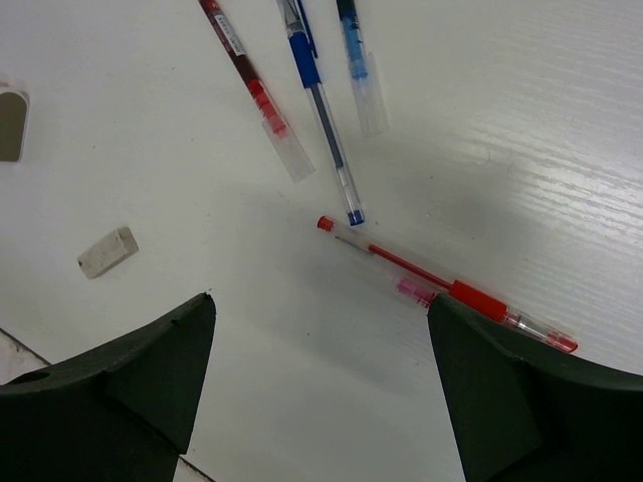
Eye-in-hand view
Compute the position of the beige eraser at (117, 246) relative to the camera in meters. Axis convention: x right, y down, z forward.
[-0.158, 0.000, 0.294]
